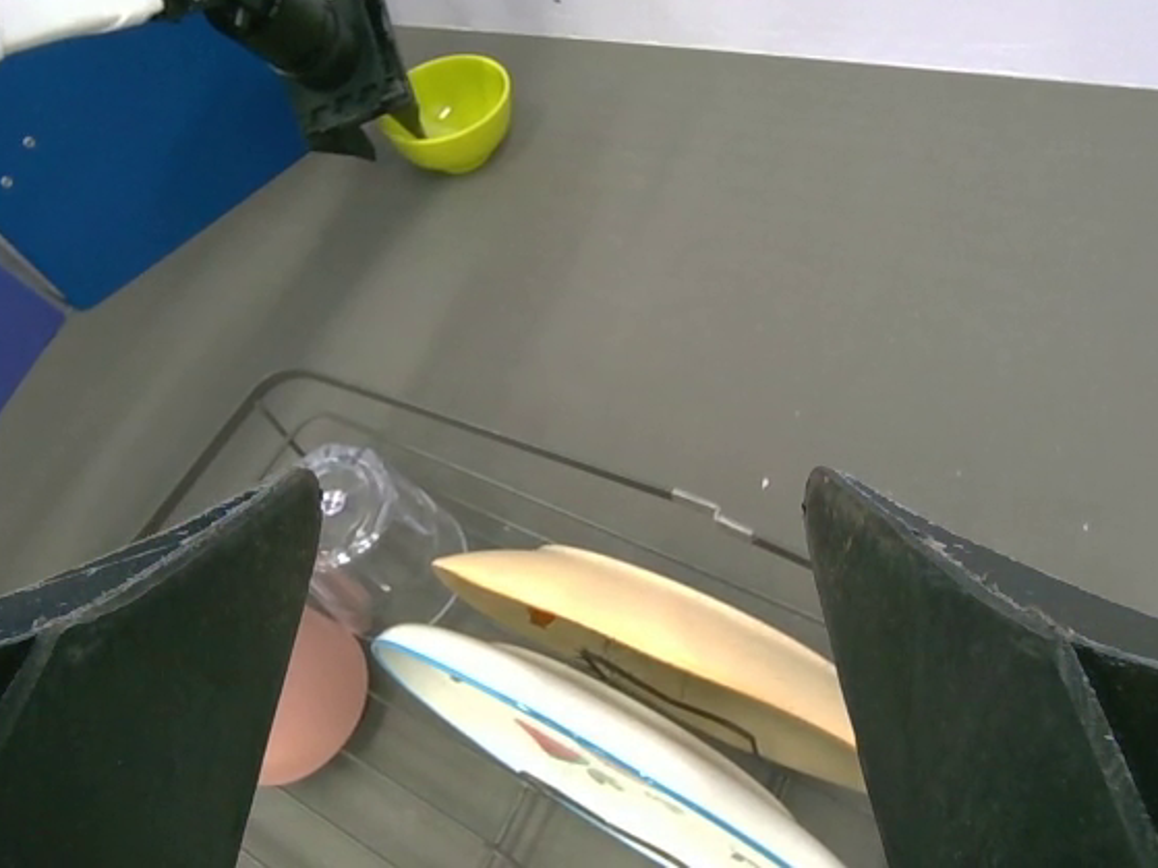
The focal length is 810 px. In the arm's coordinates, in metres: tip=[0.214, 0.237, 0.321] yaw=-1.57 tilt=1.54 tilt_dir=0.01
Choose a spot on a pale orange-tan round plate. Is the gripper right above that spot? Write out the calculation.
Pale orange-tan round plate: pixel (643, 630)
Going straight down, the gripper lands at: (695, 810)
Offset right in the picture ≈ 0.002 m
Offset up in the picture ≈ 0.011 m
Picture right, in the arm's axes = (cos(yaw), sin(yaw)) = (cos(-1.57), sin(-1.57)) = (0.001, -1.000)
Picture up, in the arm's axes = (-sin(yaw), cos(yaw)) = (1.000, 0.001)
Move = offset right × picture right + offset up × picture up = 0.002 × (0.001, -1.000) + 0.011 × (1.000, 0.001) = (0.011, -0.002) m
New position = tip + move = (0.214, 0.237) + (0.011, -0.002) = (0.225, 0.235) m
Length of the move = √(0.011² + (-0.002)²) = 0.011 m
Lined up (within 0.02 m)? 0.011 < 0.02, so yes
